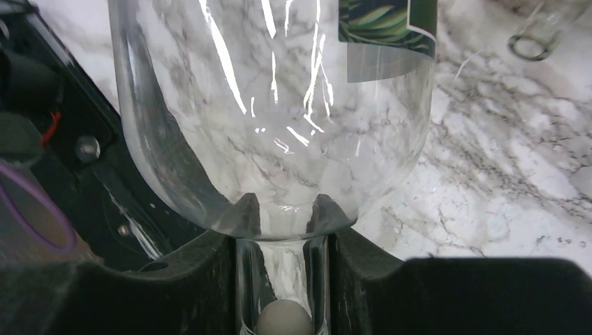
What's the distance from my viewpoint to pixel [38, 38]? The depth is 34.7 cm.
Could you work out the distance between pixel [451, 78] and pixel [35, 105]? I'd say 43.5 cm.
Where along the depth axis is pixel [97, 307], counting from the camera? Pixel [97, 307] sits about 3.8 cm away.
